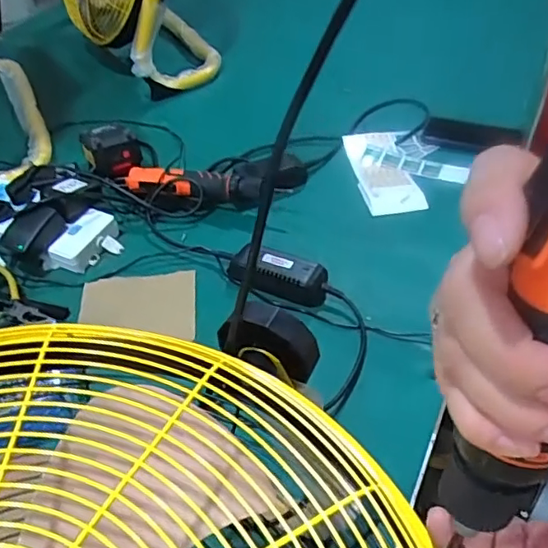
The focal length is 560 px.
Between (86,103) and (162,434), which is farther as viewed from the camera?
(86,103)

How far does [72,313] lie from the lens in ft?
2.37

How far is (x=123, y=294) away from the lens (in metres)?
0.74

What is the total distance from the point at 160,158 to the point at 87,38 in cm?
41.6

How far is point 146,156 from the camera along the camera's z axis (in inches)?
39.05

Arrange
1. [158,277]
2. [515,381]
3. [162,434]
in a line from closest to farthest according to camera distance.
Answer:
1. [515,381]
2. [162,434]
3. [158,277]

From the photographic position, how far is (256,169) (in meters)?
0.89

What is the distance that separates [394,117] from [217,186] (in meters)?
0.47

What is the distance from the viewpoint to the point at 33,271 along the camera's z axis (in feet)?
2.53

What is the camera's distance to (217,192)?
85.7 cm

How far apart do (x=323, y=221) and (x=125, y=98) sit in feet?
1.83

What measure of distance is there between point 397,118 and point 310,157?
28.8cm

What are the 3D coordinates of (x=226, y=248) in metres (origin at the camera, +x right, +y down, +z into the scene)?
(-0.066, -0.035, 0.784)

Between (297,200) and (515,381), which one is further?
(297,200)

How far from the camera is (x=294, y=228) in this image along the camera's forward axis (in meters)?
0.83

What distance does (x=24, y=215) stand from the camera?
2.543 feet

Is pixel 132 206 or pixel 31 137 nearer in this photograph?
pixel 132 206

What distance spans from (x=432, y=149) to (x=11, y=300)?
705 mm

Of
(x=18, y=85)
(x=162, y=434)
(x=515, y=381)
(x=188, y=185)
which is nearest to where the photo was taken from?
(x=515, y=381)

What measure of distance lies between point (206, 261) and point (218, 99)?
51.7 cm

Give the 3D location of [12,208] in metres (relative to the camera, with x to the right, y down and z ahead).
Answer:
(-0.373, -0.093, 0.805)

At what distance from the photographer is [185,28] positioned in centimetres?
127.2

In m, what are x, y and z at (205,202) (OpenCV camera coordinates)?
(-0.107, -0.111, 0.882)
